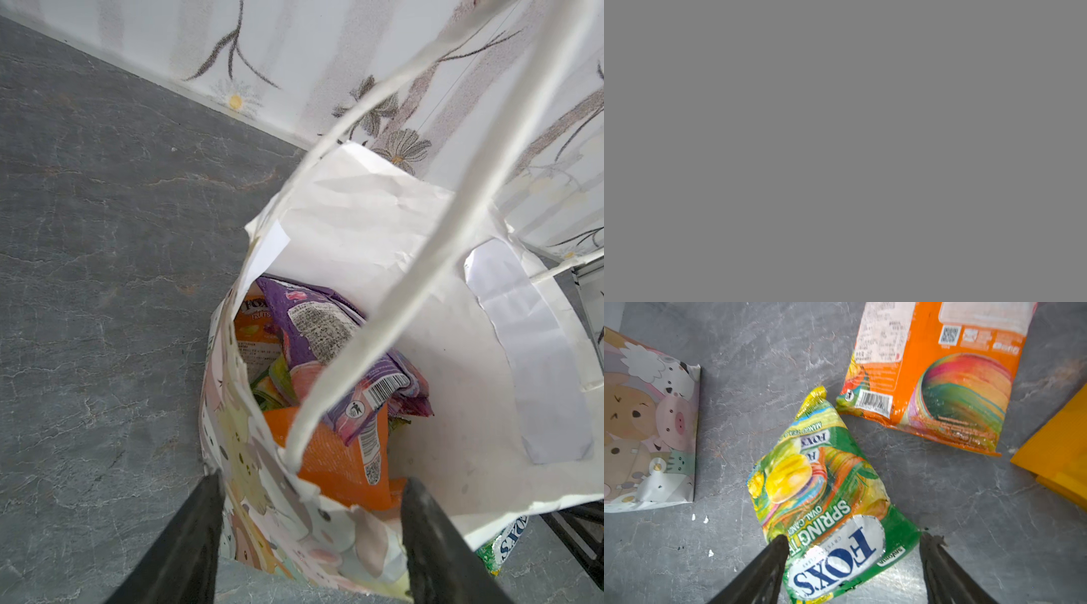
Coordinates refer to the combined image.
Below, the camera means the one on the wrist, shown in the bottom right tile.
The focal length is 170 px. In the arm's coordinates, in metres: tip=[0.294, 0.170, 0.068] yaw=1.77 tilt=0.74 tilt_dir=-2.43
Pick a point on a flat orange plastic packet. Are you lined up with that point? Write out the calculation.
Flat orange plastic packet: at (944, 380)
Where the gripper would land if lowered vertically: (865, 530)
Gap right in the picture ~ 0.056 m
Gap up in the picture ~ 0.097 m
Picture right, in the arm's axes = (cos(yaw), sin(yaw)) = (cos(1.77), sin(1.77)) = (-0.198, 0.980)
Picture up, in the arm's axes = (-sin(yaw), cos(yaw)) = (-0.980, -0.198)
Move = gap right * picture right + gap up * picture up = 0.056 * (-0.198, 0.980) + 0.097 * (-0.980, -0.198) = (-0.106, 0.036) m
New position = tip + move = (0.294, 0.170) + (-0.106, 0.036) = (0.188, 0.206) m
Distance to move = sqrt((-0.106)**2 + 0.036**2) = 0.112 m
Lined up (within 0.02 m)? 0.112 >= 0.02, so no
